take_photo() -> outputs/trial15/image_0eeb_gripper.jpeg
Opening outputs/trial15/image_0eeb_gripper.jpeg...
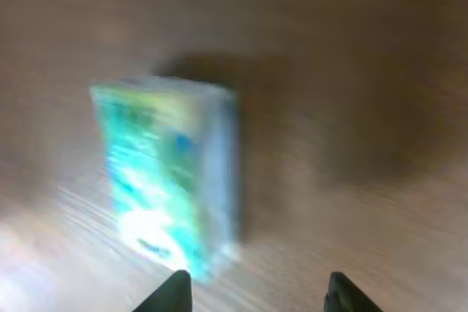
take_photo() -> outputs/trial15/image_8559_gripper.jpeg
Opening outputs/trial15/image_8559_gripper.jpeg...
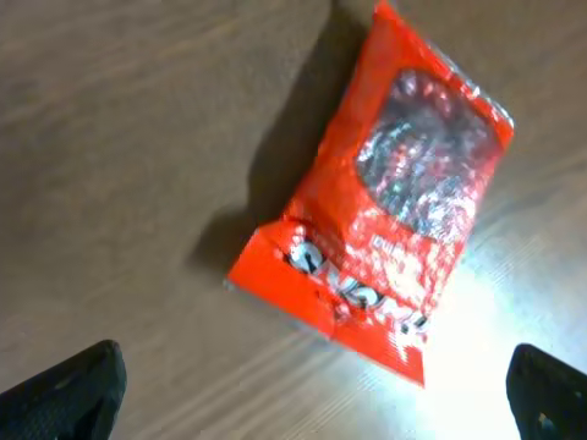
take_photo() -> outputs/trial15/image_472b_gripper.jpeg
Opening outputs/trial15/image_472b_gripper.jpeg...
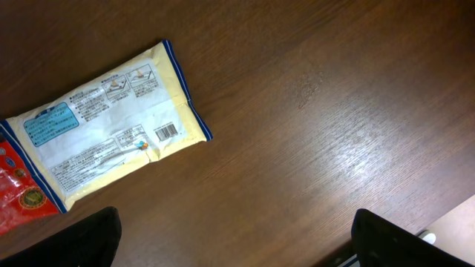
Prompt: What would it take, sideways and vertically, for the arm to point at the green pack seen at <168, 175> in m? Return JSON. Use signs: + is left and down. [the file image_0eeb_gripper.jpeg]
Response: {"left_m": 0.033, "down_m": -0.015}

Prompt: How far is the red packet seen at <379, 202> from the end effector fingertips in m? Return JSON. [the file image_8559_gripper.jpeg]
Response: {"value_m": 0.103}

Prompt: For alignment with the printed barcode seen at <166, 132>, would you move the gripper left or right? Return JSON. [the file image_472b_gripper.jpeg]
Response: {"value": "left"}

